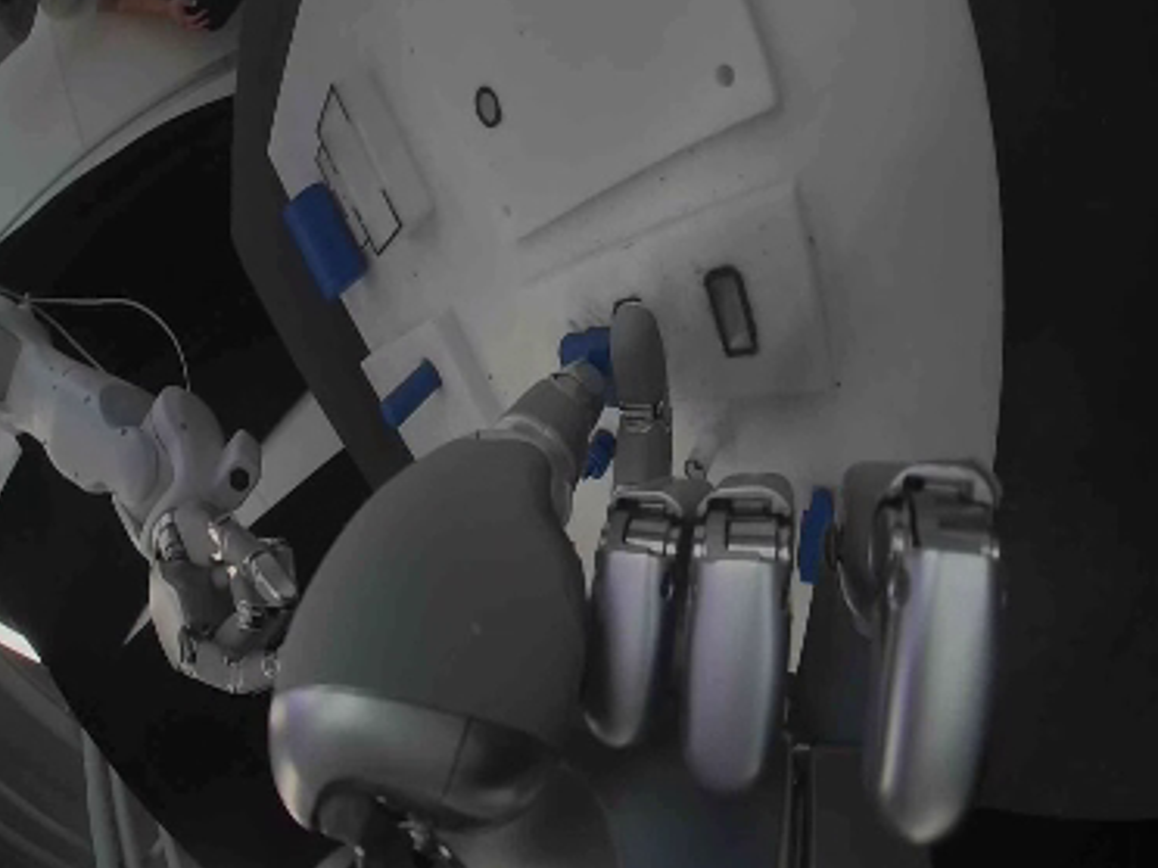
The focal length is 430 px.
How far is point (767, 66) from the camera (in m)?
0.075
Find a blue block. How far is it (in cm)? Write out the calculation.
Location: (315, 219)
Opposite edges: (302, 193), (348, 285)
Size in the image = √((348 - 302)² + (285 - 193)²) = 103 px
True size ≈ 5.5 cm
Distance = focal length · true size / size in the image = 430 · 5.5 / 103 = 23.0 cm
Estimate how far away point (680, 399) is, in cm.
14.6
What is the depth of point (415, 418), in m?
0.300
